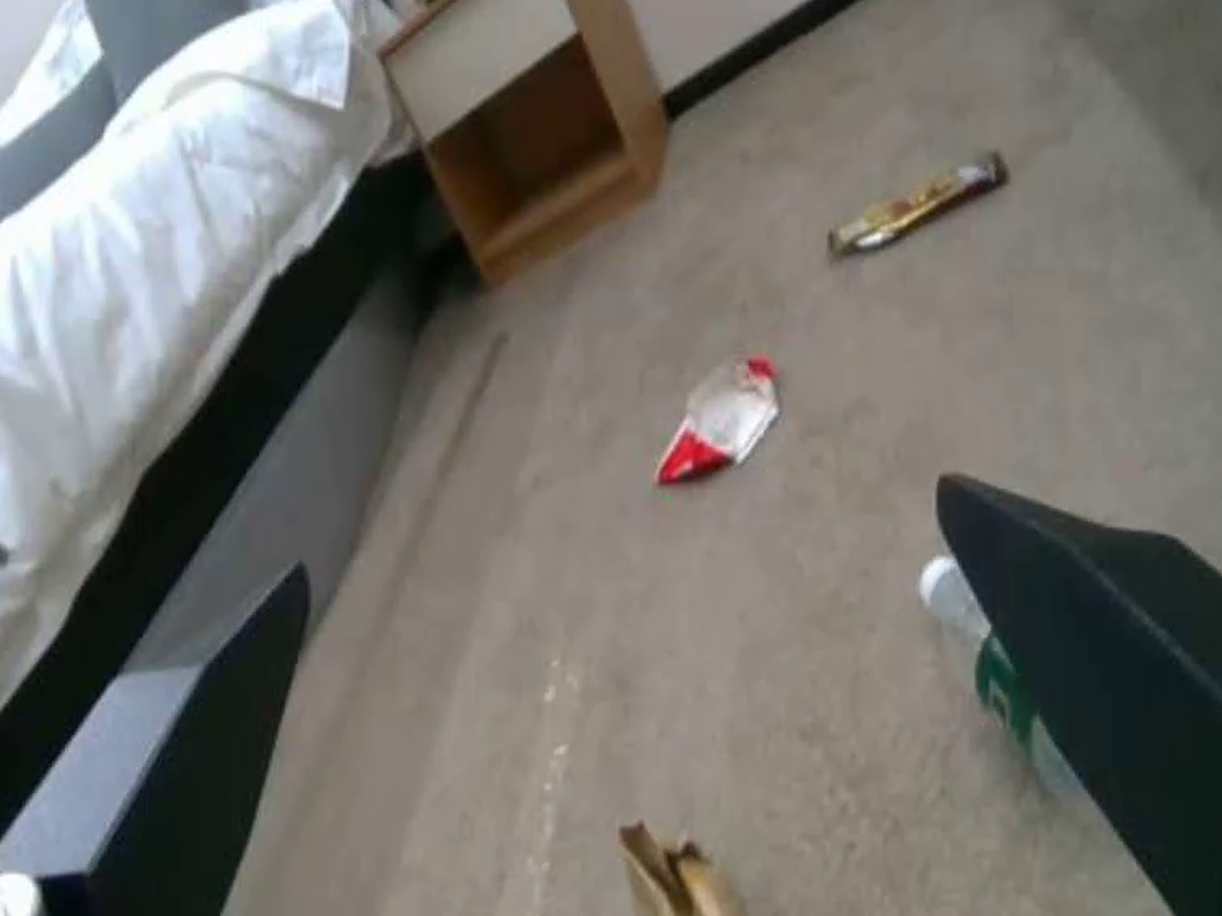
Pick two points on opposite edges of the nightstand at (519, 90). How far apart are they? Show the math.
Real size ≈ 47.2 cm
Edges: (418, 135), (638, 39)
Size in pixels = sqrt((638 - 418)^2 + (135 - 39)^2) = 240 px
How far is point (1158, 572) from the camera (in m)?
0.092
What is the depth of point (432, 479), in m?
1.252
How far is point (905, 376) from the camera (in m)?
0.786
